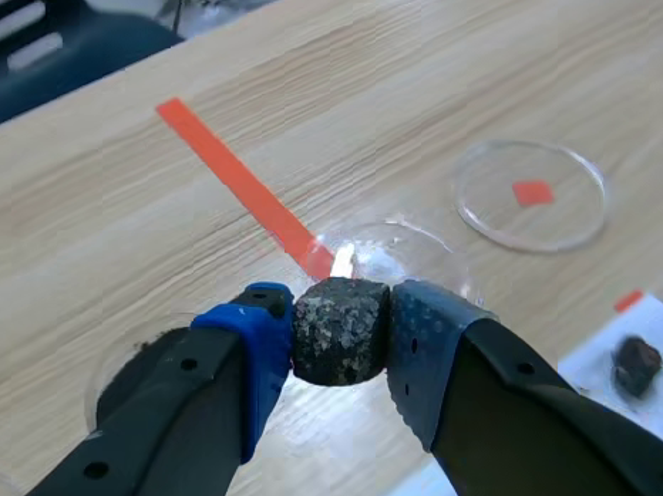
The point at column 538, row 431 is 175 millimetres above the work surface.
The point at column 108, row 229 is 0 millimetres above the work surface.
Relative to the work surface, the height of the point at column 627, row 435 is 183 millimetres.
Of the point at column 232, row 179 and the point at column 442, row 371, the point at column 442, row 371 is higher.
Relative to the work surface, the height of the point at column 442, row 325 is 163 millimetres.
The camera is 260 millimetres above the work surface.
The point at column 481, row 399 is 164 millimetres above the work surface.
